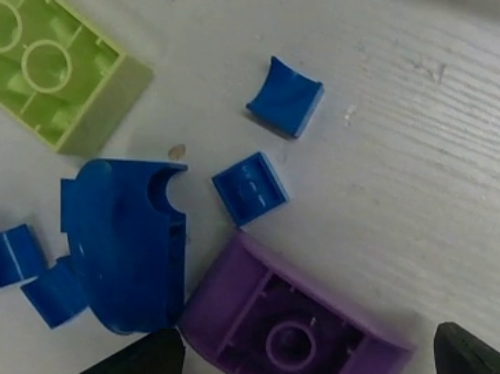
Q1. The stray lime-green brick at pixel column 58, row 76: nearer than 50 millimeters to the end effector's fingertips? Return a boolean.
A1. False

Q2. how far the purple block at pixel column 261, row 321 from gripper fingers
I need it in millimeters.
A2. 14 millimeters.

